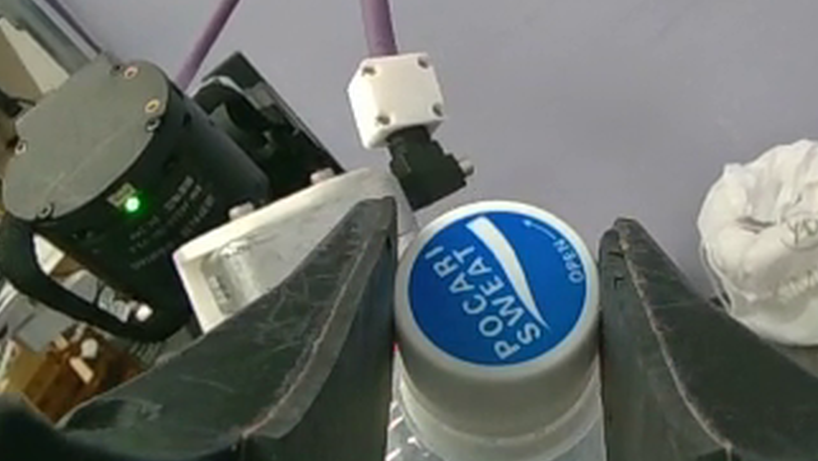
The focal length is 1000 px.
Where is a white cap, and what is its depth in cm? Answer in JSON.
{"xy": [495, 278], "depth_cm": 12.8}
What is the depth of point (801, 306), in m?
0.719
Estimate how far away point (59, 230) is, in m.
0.266
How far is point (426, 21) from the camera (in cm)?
81.5
